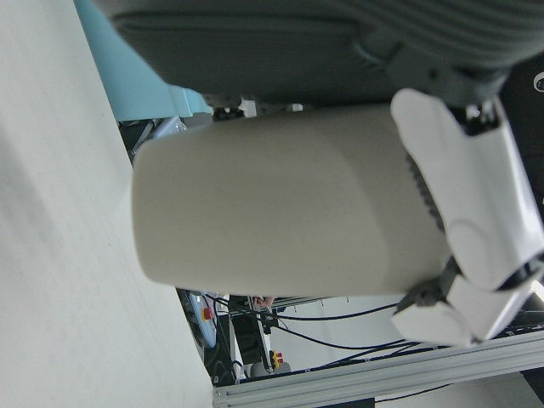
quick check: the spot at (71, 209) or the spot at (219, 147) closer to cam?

the spot at (219, 147)

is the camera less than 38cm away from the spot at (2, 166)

yes

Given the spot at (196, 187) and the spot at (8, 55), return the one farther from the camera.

the spot at (8, 55)

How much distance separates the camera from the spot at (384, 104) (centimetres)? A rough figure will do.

11cm

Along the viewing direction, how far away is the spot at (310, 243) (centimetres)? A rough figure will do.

10cm

